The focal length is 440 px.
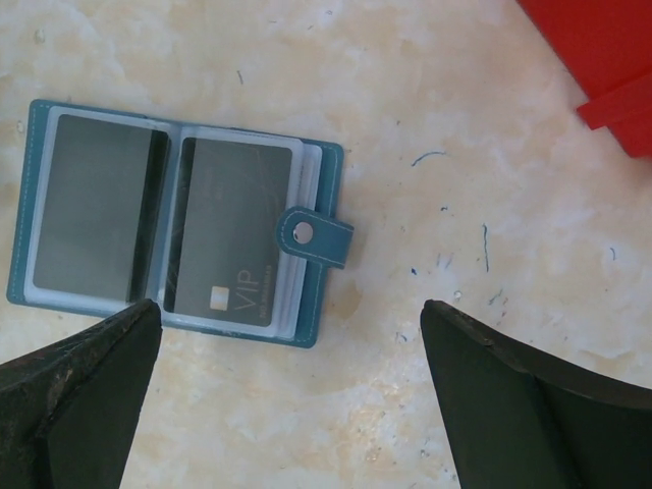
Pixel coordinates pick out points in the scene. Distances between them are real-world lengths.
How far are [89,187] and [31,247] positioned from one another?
0.041 metres

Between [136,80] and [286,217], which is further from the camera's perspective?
[136,80]

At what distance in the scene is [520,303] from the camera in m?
0.231

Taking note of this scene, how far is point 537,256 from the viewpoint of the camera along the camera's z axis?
232 mm

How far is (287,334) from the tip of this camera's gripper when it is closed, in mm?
72

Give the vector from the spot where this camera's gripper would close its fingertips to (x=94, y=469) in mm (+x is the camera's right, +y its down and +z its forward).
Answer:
(-42, 30, -52)

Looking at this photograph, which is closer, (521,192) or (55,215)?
(55,215)

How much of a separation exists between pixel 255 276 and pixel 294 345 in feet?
0.144

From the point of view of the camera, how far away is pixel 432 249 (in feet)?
0.751

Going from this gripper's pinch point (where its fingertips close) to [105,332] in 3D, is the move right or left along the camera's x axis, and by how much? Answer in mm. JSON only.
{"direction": "left", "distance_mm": 44}

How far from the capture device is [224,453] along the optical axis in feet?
0.736

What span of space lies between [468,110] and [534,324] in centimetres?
11.6

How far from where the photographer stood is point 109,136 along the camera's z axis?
0.681 ft

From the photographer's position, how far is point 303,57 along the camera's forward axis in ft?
0.737

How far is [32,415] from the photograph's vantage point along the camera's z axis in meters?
0.074

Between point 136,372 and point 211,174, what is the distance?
11.1 centimetres

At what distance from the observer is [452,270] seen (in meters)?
0.229

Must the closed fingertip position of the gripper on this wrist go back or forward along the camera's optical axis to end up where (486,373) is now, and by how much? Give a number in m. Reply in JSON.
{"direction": "back", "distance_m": 0.046}

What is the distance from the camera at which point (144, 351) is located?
0.424ft

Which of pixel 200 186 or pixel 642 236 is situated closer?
pixel 200 186

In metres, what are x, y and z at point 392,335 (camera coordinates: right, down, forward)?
(0.034, 0.047, 0.228)

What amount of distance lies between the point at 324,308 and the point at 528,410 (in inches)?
5.80

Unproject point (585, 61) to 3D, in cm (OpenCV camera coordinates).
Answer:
(12.4, -8.8, 21.5)

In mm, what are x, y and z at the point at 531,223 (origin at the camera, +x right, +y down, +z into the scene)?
(106, -11, 231)

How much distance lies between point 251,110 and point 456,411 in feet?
0.558
